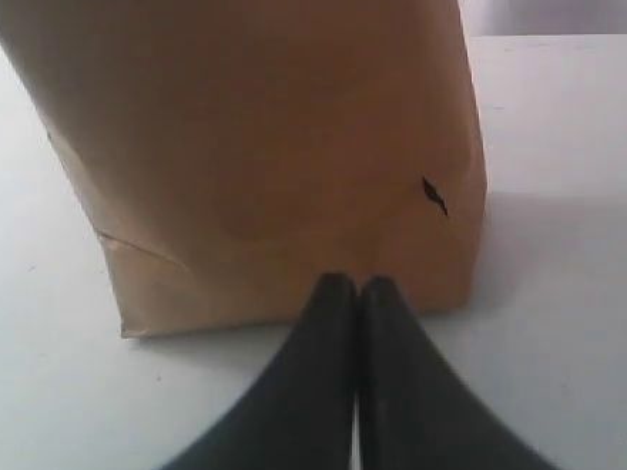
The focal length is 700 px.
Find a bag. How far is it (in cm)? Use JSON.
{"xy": [221, 7], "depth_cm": 29.9}
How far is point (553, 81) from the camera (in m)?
0.622
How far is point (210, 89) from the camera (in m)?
0.320
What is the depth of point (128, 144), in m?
0.338
